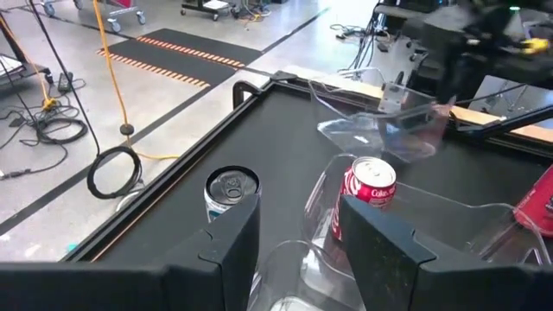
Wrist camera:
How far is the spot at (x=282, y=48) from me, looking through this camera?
Along the camera's viewing axis, the spot at (x=282, y=48) is 340.6 centimetres out.

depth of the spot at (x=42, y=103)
The distance between the lens and the spot at (x=42, y=103) is 222.1 centimetres.

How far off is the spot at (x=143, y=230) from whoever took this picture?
From the viewpoint of this photo, the spot at (x=143, y=230) is 41.4 centimetres away.

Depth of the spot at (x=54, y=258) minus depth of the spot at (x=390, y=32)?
The offset in depth of the spot at (x=54, y=258) relative to the spot at (x=390, y=32) is 19.5 centimetres.

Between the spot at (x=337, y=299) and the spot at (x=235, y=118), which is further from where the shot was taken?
Comparing the spot at (x=235, y=118) with the spot at (x=337, y=299), the object at greater depth is the spot at (x=235, y=118).

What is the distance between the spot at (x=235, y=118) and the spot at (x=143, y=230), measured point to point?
The spot at (x=235, y=118) and the spot at (x=143, y=230) sit about 30.8 centimetres from each other.

